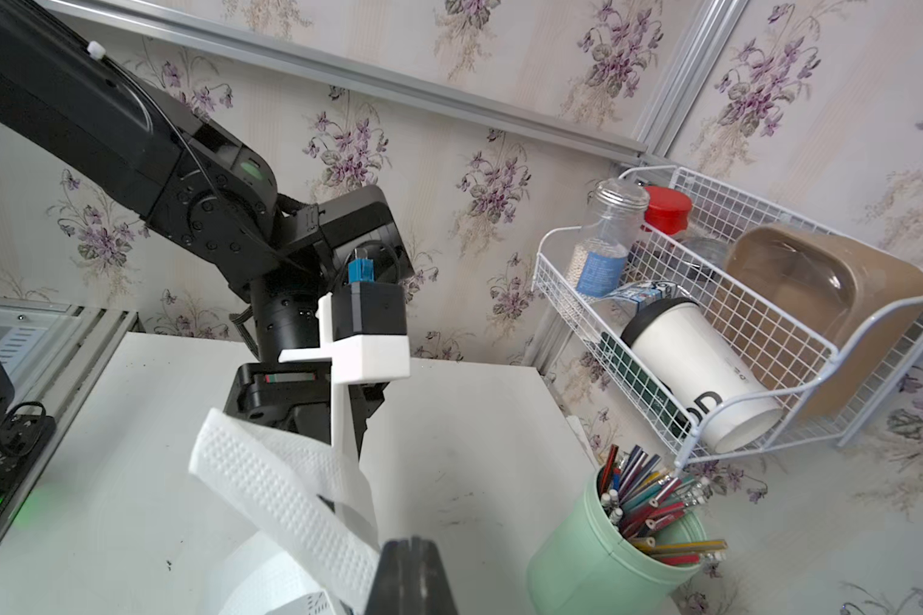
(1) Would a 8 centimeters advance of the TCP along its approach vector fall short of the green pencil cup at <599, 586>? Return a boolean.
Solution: True
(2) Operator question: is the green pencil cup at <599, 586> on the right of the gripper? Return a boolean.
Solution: True
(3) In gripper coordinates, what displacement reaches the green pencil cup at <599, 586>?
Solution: 17.7 centimeters right, then 27.2 centimeters down, then 17.4 centimeters forward
